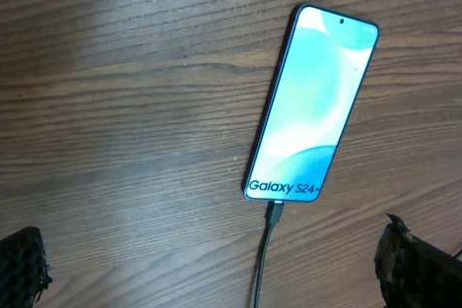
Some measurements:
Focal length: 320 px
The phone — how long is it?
roughly 15.5 cm
